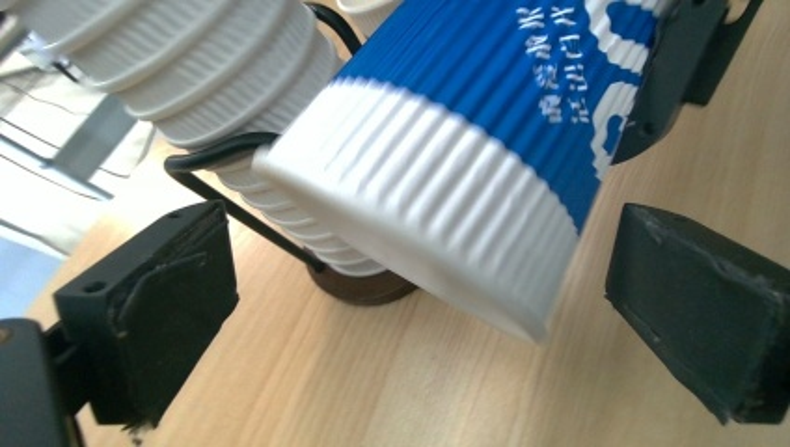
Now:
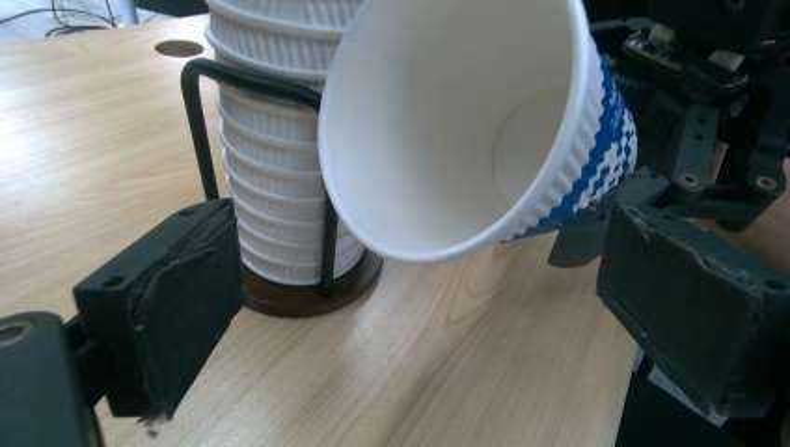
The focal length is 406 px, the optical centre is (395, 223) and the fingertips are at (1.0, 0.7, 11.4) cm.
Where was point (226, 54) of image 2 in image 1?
[187, 145]
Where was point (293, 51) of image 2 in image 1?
[227, 103]
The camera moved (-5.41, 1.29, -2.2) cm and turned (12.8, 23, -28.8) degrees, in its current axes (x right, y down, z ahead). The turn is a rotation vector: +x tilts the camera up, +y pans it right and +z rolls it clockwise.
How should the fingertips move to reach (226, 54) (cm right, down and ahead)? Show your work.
In image 1: (187, 145)
Lens distortion: small
Corrected for the turn = (187, 145) rotated by (-12.8, -23, 28.8) degrees = (9, 62)
Disparity in x = 9 - 226 = -217 px
Pixels from centre = 9 - 395 = -386 px
Depth = (focal length · move right - pixels from centre · move ahead) / disparity = (406 · (-5.41) - (-386) · (-2.2)) / (-217) = (-2196.46 - 849.2) / (-217) = -3045.66 / (-217) = 14.0 cm
Right of the camera = (x - centre x) · depth / focal length = (226 - 395) · 14.0 / 406 = -5.8 cm
Down from the camera = (y - centre y) · depth / focal length = (54 - 223) · 14.0 / 406 = -5.8 cm
From the fingertips = (right, down, depth) - fingertips = (-5.8, -5.8, 14.0) - (1.0, 0.7, 11.4) = (-6.8, -6.5, 2.6) cm
Is that point where the fingertips would close? no
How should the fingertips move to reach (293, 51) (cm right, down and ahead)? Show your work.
In image 1: (227, 103)
Lens distortion: small
Corrected for the turn = (227, 103) rotated by (-12.8, -23, 28.8) degrees = (96, 56)
Disparity in x = 96 - 293 = -197 px
Pixels from centre = 96 - 395 = -299 px
Depth = (focal length · move right - pixels from centre · move ahead) / disparity = (406 · (-5.41) - (-299) · (-2.2)) / (-197) = (-2196.46 - 657.8) / (-197) = -2854.26 / (-197) = 14.5 cm
Right of the camera = (x - centre x) · depth / focal length = (293 - 395) · 14.5 / 406 = -3.6 cm
Down from the camera = (y - centre y) · depth / focal length = (51 - 223) · 14.5 / 406 = -6.1 cm
From the fingertips = (right, down, depth) - fingertips = (-3.6, -6.1, 14.5) - (1.0, 0.7, 11.4) = (-4.6, -6.8, 3.1) cm
Is that point where the fingertips would close? no
